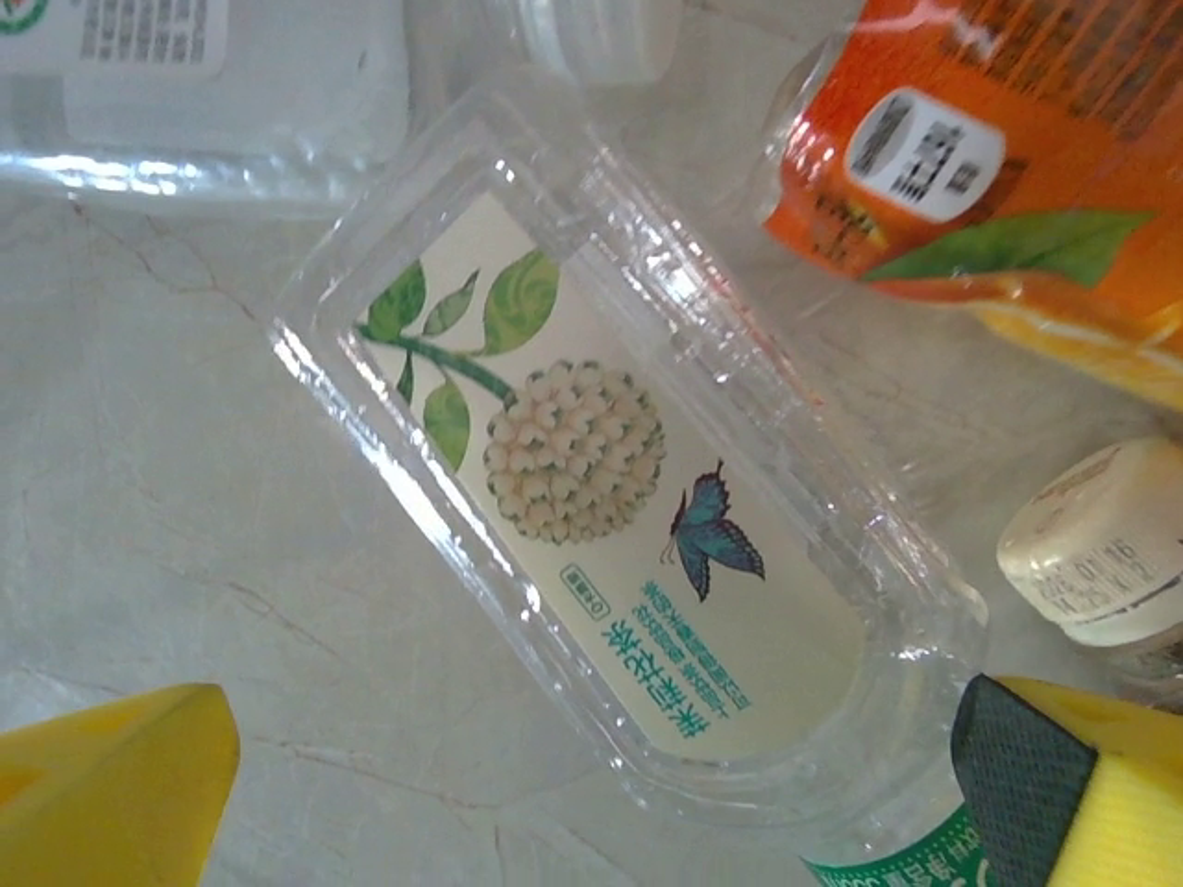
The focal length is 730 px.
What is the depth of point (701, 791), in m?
0.157
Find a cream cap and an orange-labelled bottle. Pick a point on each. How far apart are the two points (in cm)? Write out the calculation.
Cream cap: pixel (1100, 547), depth ≈ 10.6 cm
Orange-labelled bottle: pixel (999, 167), depth ≈ 7.6 cm
Gap across the image ≈ 5.5 cm
Depth gap = 10.6 − 7.6 = 3.0 cm
Total distance = √(gap across the image² + depth gap²) = √(5.5² + 3.0²) = 6.3 cm
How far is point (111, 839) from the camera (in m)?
0.070
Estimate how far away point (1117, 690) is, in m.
0.134
